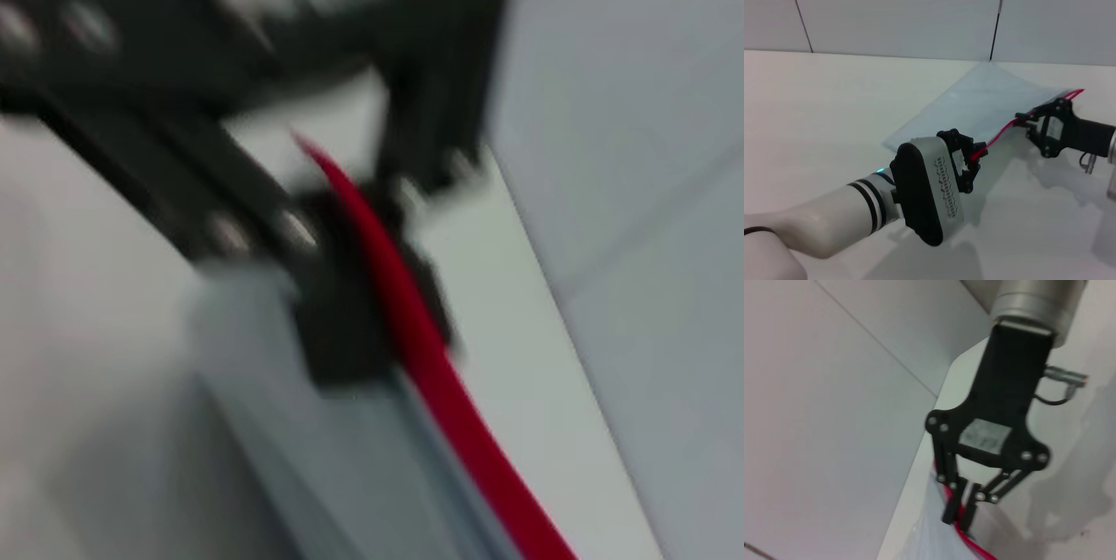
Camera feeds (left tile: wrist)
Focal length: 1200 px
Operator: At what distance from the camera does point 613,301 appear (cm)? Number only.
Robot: 66.1
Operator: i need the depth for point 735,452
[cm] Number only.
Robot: 59.3
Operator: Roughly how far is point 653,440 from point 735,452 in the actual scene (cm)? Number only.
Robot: 4.6
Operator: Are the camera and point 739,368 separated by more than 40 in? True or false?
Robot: false
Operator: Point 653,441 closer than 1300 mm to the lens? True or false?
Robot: true
